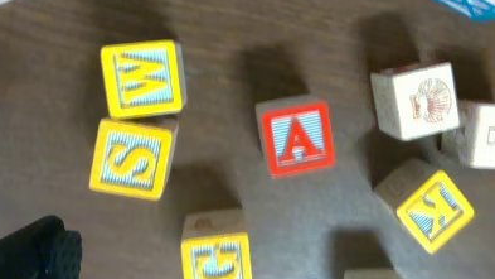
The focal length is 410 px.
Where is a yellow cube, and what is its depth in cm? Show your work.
Pixel: (144, 73)
Edge pixels: (105, 83), (183, 74)
Size in the image = sqrt((183 - 105)**2 + (83 - 74)**2) = 79 px
Physical size ~ 3.2 cm
Depth = focal length * physical size / size in the image = 410 * 3.2 / 79 = 16.6 cm
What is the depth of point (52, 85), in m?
0.195
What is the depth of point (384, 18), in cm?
21.3
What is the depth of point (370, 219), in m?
0.223
